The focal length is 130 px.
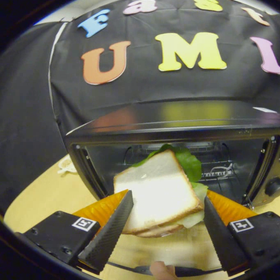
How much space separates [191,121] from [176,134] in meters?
0.027

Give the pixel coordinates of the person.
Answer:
(162,274)

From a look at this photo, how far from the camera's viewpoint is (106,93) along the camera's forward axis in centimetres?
62.6

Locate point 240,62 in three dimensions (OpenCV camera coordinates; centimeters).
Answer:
(42.7, -42.6, 36.6)

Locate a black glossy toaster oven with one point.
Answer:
[188, 124]

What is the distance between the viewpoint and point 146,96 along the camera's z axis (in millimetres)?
577

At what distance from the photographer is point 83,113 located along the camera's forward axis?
0.691m

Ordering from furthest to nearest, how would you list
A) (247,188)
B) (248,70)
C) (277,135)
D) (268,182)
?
(248,70)
(247,188)
(268,182)
(277,135)

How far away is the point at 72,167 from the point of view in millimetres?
408

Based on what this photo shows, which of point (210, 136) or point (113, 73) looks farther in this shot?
point (113, 73)

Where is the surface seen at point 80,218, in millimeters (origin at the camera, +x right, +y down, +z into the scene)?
(-50, 66, 75)

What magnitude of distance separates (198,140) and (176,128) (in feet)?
0.076

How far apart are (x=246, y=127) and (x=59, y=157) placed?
95.4 cm

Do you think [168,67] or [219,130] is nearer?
[219,130]

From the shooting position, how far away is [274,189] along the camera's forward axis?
9.1 centimetres

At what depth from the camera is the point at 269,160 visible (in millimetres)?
94

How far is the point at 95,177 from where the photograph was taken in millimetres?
196

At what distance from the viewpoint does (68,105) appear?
706mm

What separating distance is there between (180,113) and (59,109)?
2.773ft
